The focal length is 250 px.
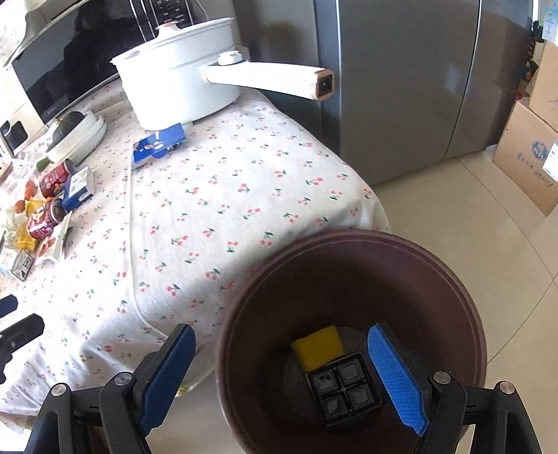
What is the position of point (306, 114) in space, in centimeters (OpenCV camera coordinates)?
(6.3, -26.1, 54.2)

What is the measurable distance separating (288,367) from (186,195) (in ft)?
1.141

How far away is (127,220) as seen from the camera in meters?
0.275

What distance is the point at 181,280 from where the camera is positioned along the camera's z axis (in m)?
0.211

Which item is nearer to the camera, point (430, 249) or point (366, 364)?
point (366, 364)

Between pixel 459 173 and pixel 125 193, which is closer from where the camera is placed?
pixel 125 193

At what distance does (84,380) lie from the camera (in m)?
0.200

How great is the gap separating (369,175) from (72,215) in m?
0.617

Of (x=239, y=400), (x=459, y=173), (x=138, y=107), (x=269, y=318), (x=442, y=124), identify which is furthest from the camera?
(x=459, y=173)

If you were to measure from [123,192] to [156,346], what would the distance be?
220 millimetres

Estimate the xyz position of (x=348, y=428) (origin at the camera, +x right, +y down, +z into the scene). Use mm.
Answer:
(126, 353, 332)

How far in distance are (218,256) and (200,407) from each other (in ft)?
1.268

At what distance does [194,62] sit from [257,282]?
1.142 feet

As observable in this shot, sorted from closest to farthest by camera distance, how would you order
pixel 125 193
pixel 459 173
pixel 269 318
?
pixel 269 318, pixel 125 193, pixel 459 173

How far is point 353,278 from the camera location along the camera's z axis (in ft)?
0.970

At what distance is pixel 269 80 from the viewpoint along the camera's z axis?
281 mm

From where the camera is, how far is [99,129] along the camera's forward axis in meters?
0.441

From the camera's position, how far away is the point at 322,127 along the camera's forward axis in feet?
1.663

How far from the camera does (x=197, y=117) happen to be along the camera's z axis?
0.398 metres

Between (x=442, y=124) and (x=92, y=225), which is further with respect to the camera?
(x=442, y=124)

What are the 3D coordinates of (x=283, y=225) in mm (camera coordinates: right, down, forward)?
(4, -1, 234)

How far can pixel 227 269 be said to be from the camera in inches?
8.63

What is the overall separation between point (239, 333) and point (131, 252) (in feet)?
0.473
